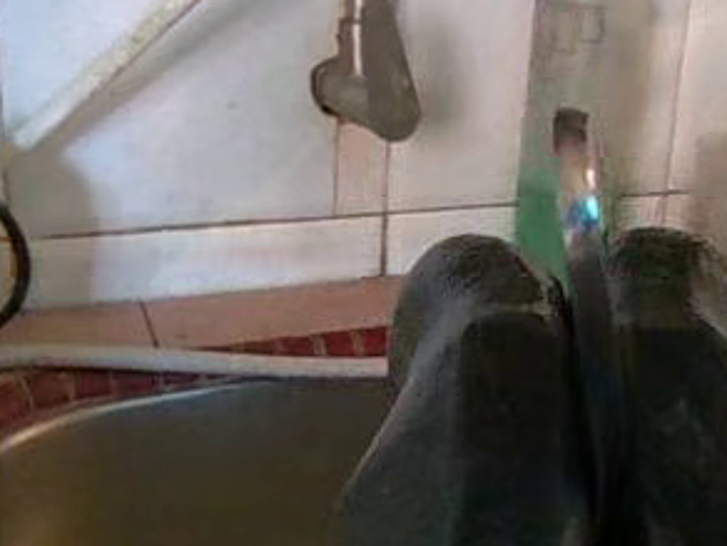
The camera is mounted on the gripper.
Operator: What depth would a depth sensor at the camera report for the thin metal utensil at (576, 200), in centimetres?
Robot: 8.9cm
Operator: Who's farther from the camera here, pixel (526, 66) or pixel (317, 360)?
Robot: pixel (526, 66)
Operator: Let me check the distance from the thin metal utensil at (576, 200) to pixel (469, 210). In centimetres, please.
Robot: 49.7cm
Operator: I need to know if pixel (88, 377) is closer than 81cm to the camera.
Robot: yes
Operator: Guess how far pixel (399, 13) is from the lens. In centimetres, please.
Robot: 52.9cm
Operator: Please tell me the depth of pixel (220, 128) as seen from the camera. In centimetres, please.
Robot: 51.7cm
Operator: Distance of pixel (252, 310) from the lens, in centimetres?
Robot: 52.5cm
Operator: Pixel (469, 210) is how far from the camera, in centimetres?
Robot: 58.3cm
